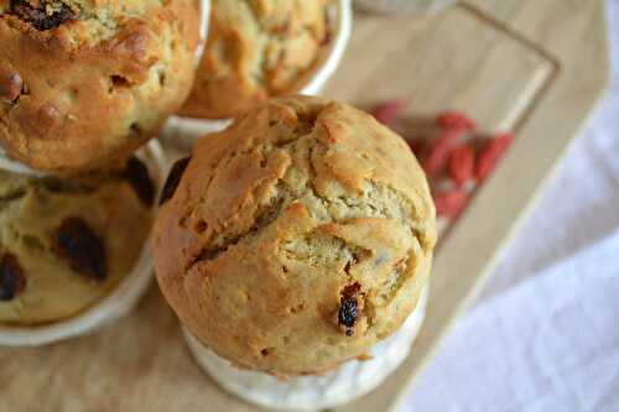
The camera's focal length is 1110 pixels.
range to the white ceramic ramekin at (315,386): 32 centimetres
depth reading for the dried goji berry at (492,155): 37 centimetres
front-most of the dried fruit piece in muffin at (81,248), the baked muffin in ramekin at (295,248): The baked muffin in ramekin
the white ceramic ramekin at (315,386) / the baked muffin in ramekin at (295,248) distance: 7 centimetres
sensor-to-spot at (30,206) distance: 32 centimetres
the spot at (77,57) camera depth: 28 centimetres
